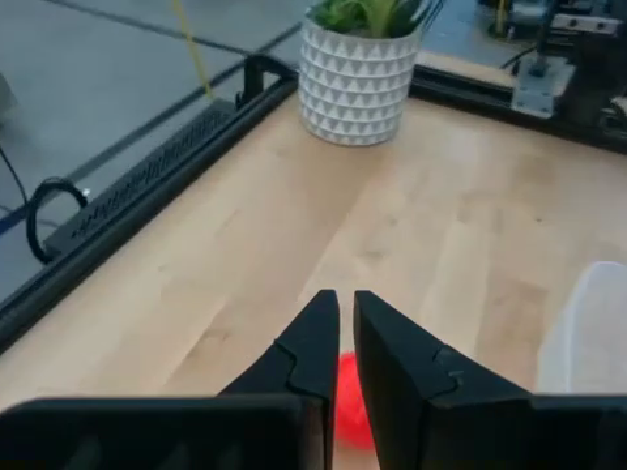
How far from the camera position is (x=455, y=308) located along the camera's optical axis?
13.37 inches

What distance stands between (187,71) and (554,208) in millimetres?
2229

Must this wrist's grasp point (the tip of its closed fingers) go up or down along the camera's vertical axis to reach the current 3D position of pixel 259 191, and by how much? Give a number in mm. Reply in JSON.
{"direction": "up", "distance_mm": 64}

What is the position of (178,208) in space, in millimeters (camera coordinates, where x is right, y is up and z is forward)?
(-127, 25, 398)

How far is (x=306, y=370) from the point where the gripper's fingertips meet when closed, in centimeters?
4.6

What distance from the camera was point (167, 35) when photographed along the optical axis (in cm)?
256.3

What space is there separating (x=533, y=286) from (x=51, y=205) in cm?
147.9

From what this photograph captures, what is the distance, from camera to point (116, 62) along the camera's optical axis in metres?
2.29

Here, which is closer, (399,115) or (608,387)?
(608,387)

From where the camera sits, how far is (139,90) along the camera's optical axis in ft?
6.88

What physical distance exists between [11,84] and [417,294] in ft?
8.04

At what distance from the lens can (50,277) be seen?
31.2 cm

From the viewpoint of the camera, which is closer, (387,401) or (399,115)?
(387,401)

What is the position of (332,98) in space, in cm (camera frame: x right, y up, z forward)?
(2.0, 14.5, 45.1)

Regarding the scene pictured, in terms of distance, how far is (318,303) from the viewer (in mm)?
97

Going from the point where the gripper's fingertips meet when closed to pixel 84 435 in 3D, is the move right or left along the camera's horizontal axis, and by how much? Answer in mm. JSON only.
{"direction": "left", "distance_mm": 29}

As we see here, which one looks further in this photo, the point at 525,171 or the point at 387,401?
the point at 525,171

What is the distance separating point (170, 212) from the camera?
15.46 inches

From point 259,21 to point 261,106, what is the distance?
8.682ft

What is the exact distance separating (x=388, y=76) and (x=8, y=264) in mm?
1384

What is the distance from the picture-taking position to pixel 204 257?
357 mm

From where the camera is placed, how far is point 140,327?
0.31 metres

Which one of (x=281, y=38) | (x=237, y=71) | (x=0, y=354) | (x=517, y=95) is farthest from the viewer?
(x=281, y=38)

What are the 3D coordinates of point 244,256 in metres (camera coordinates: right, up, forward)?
(-0.059, -0.019, 0.362)

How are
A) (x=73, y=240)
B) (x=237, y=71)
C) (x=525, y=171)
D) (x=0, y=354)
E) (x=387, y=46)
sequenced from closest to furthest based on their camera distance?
(x=0, y=354) < (x=73, y=240) < (x=387, y=46) < (x=525, y=171) < (x=237, y=71)

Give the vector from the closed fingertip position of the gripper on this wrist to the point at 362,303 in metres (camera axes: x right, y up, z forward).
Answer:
(0.002, 0.004, -0.012)

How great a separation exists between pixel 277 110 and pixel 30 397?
398mm
